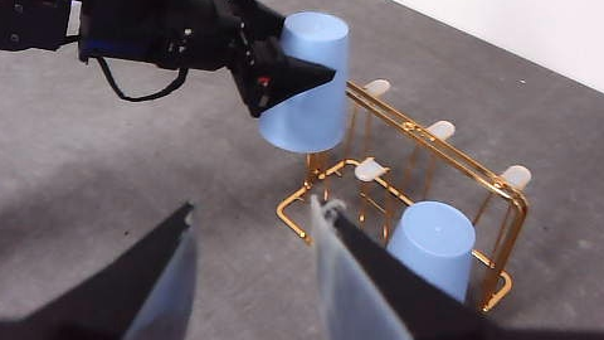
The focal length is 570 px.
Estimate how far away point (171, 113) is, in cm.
76.4
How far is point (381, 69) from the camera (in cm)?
83.9
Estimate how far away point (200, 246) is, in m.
0.604
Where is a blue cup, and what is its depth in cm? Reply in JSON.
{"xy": [432, 241], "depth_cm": 43.3}
